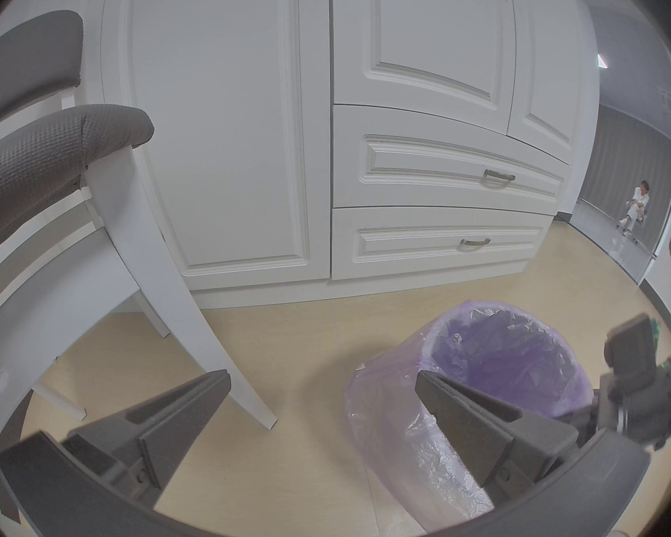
Please give distance of the spot at (381,318) from the spot at (356,330). Use millimetres. Roughly is fine. Answer: Best guess: 75mm.
I'm trying to figure out if the spot at (356,330) or the spot at (330,103) is closer to the camera. Which? Answer: The closer one is the spot at (330,103).
The spot at (306,188) to the spot at (495,348), how far? Use millimetres. Roughly is fine. Answer: Approximately 386mm.
